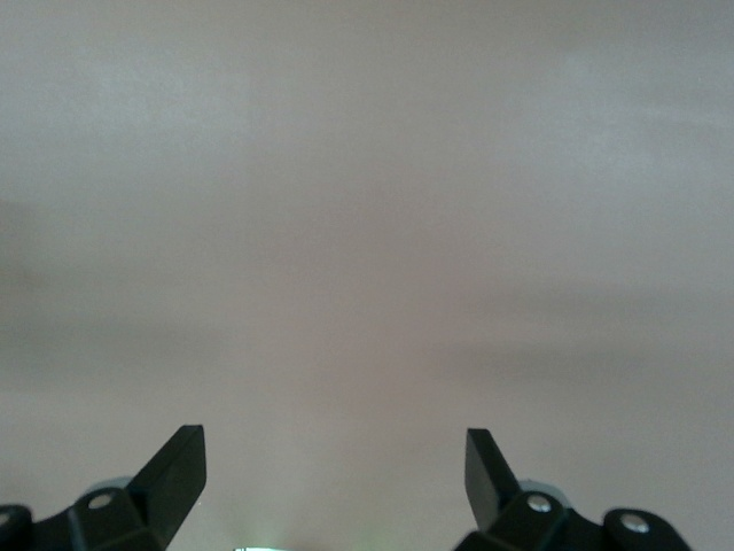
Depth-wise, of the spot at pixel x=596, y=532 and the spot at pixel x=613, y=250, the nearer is the spot at pixel x=596, y=532.
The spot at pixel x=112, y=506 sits 104 millimeters from the camera.
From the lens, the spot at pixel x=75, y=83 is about 510 millimeters away.
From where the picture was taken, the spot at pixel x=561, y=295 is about 555 millimeters away.
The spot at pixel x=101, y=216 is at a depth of 541 millimeters.
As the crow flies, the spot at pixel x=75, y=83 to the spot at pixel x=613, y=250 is 670 millimeters.
